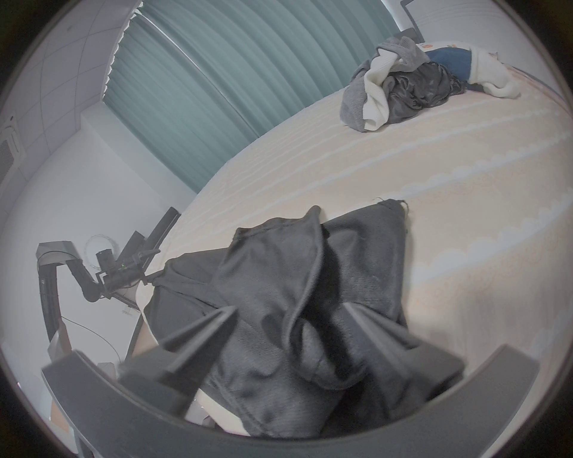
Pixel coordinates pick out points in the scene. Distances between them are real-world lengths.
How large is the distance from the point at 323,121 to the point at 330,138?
8.12 inches

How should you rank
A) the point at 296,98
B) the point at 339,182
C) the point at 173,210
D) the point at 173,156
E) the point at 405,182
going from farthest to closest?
the point at 173,210, the point at 173,156, the point at 296,98, the point at 339,182, the point at 405,182

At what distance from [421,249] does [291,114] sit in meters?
1.651

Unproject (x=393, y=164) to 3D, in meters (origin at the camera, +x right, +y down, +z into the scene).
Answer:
(0.127, -0.076, 0.153)

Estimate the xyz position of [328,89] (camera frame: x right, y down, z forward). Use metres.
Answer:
(0.369, -1.231, 1.052)

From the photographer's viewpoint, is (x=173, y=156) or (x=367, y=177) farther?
(x=173, y=156)

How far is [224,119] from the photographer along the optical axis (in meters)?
1.406

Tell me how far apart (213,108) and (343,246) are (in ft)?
6.440

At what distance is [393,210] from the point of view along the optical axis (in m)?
0.106

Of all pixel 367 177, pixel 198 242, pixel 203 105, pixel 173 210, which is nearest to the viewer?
pixel 367 177

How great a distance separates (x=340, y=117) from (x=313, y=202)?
0.253 meters

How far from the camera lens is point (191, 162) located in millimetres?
1942

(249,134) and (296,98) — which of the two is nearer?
(296,98)

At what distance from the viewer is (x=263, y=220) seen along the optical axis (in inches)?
9.71

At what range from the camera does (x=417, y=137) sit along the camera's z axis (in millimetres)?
151

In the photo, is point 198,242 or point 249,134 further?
point 249,134

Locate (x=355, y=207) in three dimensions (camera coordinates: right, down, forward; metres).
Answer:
(0.072, -0.023, 0.151)

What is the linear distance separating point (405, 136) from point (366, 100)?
10.7 centimetres

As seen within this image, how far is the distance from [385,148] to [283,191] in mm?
172

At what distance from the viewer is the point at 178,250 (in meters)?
0.507

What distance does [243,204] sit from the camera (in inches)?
13.92

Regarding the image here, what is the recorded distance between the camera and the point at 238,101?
1248 mm

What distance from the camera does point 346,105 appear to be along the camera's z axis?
0.761ft
